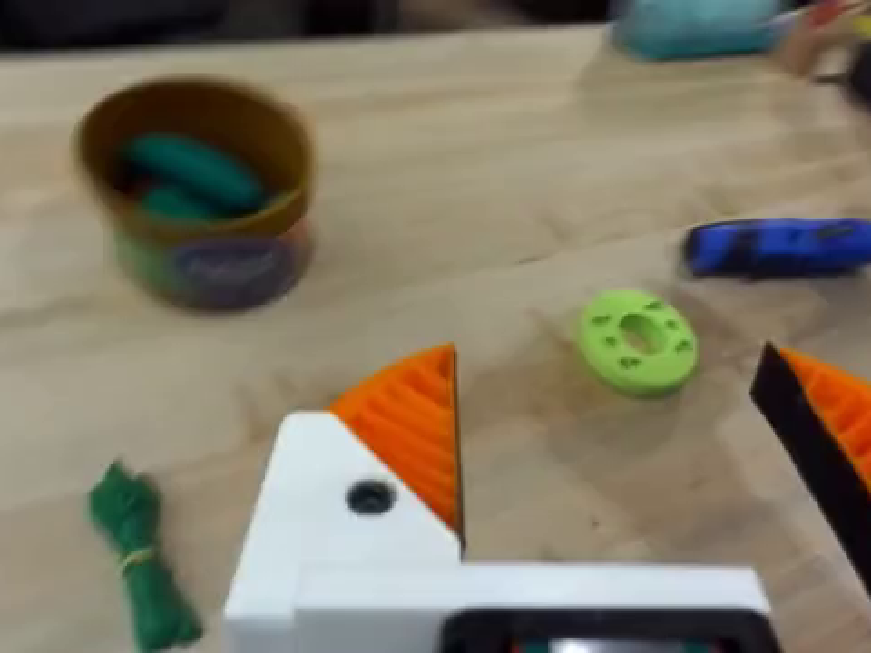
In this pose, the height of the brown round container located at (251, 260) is 10cm.
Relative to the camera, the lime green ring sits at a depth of 51cm.
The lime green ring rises 2cm from the table.
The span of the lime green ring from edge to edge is 9cm.
